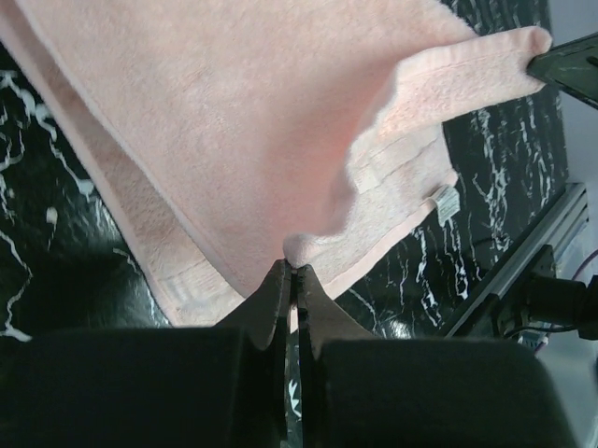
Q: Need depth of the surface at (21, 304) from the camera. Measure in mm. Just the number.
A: 169
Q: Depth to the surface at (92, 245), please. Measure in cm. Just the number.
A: 18.6
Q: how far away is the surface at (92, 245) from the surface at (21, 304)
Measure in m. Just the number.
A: 0.040
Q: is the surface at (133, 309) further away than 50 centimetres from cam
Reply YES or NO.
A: NO.
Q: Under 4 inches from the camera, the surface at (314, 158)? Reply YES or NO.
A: NO.
